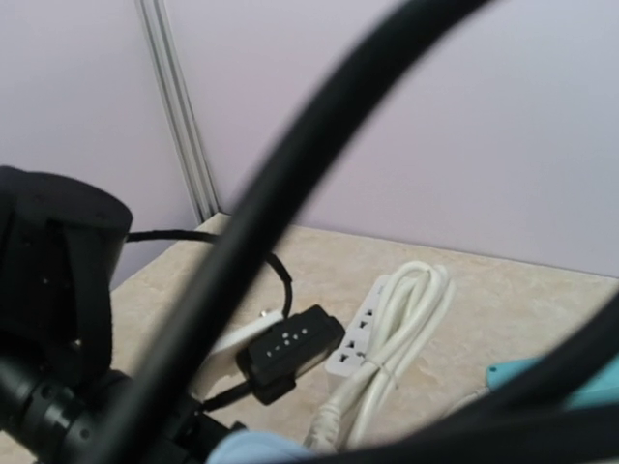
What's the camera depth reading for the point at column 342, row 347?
50.9 cm
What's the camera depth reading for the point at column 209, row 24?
67.8 cm
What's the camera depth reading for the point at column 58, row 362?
20.3 cm
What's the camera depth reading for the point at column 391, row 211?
66.3 cm
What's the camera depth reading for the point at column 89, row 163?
67.5 cm
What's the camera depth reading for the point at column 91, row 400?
19.8 cm
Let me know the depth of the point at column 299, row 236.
72.8 cm
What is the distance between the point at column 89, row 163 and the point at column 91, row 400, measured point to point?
55.2 cm
